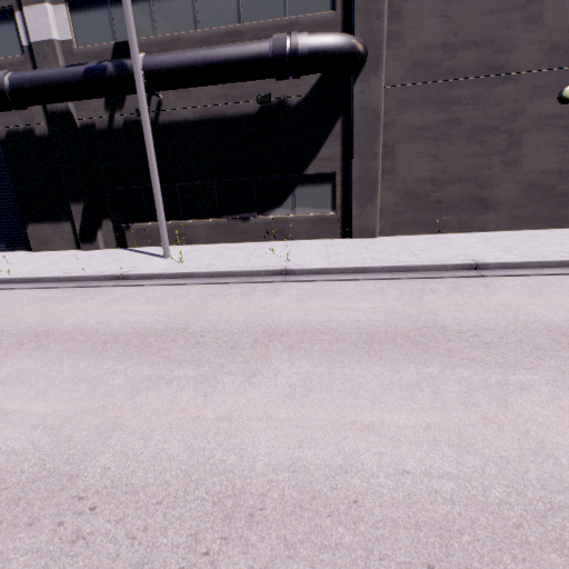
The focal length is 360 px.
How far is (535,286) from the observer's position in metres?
8.68

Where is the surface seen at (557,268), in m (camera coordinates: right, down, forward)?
(6.88, -0.39, 9.62)

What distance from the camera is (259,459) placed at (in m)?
3.90

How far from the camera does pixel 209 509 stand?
332 cm

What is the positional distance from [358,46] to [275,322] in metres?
9.15

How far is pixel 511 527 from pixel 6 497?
15.9 ft

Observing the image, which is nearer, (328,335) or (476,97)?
(328,335)

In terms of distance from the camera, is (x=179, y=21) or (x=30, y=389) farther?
(x=179, y=21)

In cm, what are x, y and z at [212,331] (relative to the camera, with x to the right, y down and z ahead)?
(-146, 96, 705)

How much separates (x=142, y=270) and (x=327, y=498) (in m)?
9.07

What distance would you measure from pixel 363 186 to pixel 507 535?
36.9ft

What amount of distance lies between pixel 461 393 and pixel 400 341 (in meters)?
1.55

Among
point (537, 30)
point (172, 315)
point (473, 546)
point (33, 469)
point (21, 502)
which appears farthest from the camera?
point (537, 30)

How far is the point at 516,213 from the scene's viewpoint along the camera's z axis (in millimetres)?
13086

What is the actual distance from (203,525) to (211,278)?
7662 millimetres

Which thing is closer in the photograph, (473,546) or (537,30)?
(473,546)

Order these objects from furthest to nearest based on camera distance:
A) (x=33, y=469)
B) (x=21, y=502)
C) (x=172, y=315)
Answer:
(x=172, y=315) > (x=33, y=469) > (x=21, y=502)

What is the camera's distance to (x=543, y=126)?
12.2 metres

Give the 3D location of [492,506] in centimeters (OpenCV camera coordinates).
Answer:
(188, 202, 335)

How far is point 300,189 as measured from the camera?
13.4 meters

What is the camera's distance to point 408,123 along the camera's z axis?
487 inches

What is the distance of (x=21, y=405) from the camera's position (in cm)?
493

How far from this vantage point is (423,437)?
4.18 meters
